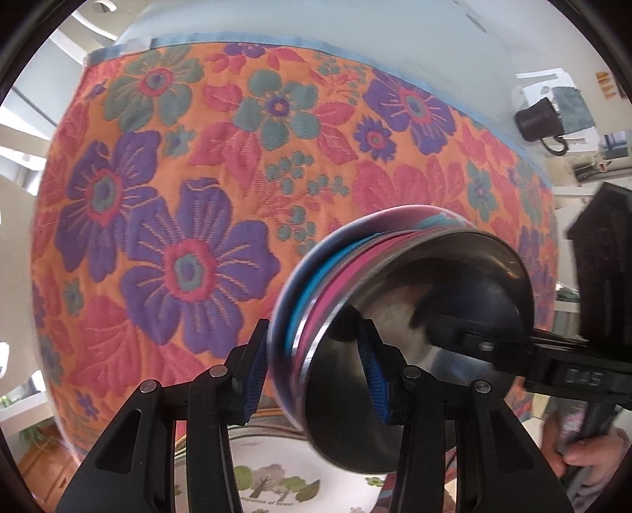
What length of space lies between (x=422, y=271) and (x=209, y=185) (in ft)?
0.473

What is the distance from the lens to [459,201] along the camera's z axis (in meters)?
0.201

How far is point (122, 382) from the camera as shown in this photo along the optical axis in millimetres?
126

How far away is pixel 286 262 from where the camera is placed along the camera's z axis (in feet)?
0.524

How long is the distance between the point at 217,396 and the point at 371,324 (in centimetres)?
7.6

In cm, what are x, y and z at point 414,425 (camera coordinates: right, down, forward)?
(2.8, 4.5, 5.1)

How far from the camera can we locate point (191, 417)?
0.171ft

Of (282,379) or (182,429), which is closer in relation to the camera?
(282,379)

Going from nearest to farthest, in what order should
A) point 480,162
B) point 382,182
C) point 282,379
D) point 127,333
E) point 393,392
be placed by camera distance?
1. point 393,392
2. point 282,379
3. point 127,333
4. point 382,182
5. point 480,162

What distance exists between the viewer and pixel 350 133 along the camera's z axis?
0.171 m

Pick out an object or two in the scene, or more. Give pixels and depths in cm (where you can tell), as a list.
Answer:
- flowered cloth (178, 197): 13.9 cm
- black mug (537, 118)
- tree-patterned plate (277, 485)
- steel bowl (394, 304)

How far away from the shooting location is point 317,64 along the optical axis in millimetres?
164

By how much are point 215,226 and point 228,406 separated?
0.113 m

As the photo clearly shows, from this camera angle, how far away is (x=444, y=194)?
196 mm

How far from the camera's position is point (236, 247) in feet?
0.493

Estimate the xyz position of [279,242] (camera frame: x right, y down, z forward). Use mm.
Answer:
(-22, -13, 158)

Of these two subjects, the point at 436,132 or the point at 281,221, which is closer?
the point at 281,221

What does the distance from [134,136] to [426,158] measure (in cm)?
24.5
